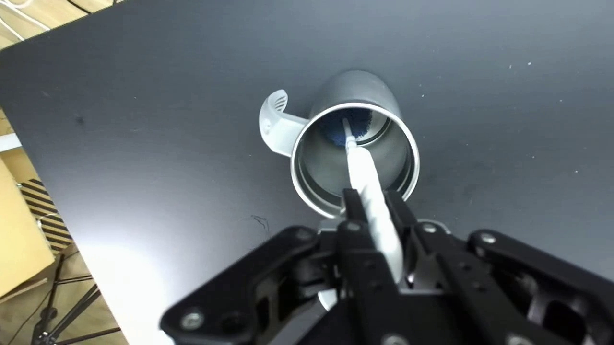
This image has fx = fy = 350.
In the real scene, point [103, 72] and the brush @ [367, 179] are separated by 0.453 metres, point to point.
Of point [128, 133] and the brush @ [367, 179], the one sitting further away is point [128, 133].
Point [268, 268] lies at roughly 0.102 metres from the camera.
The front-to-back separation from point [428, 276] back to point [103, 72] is 0.367 metres.
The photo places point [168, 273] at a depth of 0.578 metres.
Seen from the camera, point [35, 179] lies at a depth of 1.319 metres.
